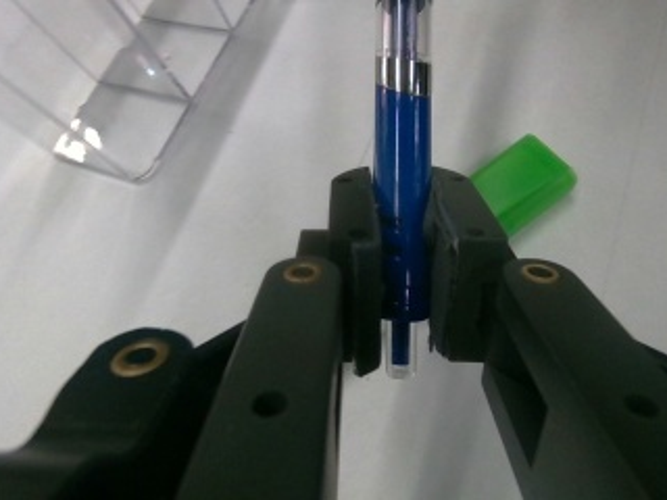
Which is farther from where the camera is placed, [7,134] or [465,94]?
[7,134]

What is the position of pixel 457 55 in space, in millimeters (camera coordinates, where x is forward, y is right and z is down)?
(181, 51, -80)

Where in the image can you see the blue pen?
[403, 157]

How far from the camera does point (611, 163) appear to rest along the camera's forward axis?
0.148 m

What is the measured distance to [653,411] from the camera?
0.050 m

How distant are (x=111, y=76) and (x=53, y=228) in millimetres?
79

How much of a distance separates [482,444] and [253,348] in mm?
95

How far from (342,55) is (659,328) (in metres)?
0.158

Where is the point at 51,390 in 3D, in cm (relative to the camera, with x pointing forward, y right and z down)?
(17.0, -10.2, 5.1)

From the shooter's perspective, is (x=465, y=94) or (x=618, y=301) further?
(x=465, y=94)

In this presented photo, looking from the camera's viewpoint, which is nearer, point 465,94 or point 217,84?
point 465,94

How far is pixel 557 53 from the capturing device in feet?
0.558

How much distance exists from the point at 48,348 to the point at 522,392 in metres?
0.173

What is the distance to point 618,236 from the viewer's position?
5.47 inches

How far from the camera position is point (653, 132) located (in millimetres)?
149

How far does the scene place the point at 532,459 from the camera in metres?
0.068

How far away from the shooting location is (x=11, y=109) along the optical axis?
197 millimetres

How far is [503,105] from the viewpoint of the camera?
16.7 centimetres
